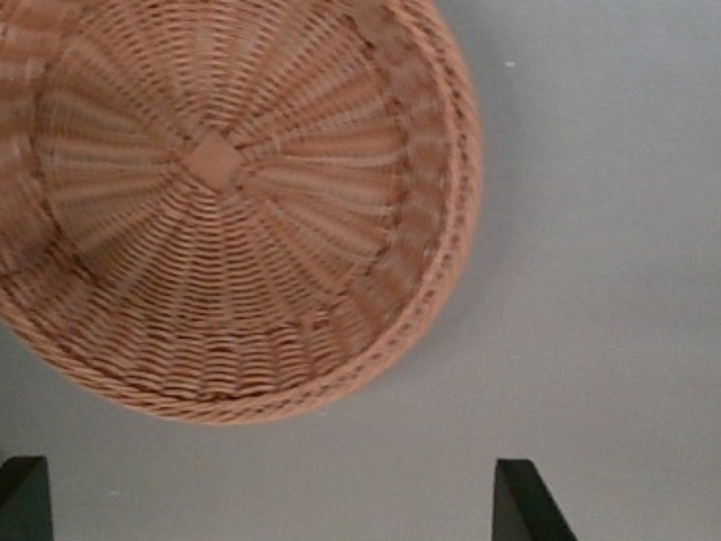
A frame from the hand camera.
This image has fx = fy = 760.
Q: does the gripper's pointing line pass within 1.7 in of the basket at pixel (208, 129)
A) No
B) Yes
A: A) No
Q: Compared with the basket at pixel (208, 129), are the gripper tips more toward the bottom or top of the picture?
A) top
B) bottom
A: B) bottom
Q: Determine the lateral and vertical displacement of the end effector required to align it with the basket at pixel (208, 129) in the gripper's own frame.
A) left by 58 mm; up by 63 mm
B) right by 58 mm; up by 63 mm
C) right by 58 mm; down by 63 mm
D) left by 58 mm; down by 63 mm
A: A) left by 58 mm; up by 63 mm
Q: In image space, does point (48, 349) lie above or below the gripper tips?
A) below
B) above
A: B) above
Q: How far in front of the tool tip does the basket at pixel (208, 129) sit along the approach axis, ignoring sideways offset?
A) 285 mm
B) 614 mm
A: A) 285 mm
